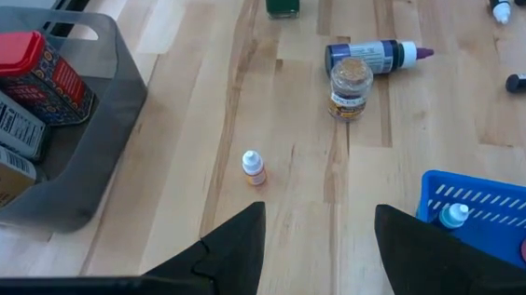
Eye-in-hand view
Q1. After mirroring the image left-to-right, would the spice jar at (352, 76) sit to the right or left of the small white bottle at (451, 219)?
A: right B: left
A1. A

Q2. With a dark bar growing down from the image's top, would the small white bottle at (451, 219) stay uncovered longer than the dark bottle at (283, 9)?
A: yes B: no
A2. A

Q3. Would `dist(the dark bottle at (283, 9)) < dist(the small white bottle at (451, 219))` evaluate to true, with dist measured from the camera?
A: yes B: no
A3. B

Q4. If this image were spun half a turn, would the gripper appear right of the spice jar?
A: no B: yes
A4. B

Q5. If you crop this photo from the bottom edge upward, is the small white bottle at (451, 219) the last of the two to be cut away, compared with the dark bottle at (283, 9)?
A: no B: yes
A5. A

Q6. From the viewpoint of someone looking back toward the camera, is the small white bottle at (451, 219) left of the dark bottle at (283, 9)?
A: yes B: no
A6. A

